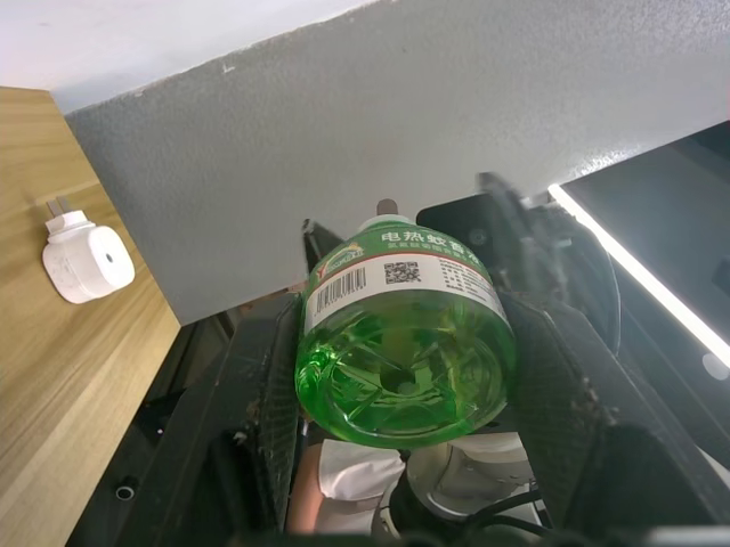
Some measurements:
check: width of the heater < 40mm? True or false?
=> False
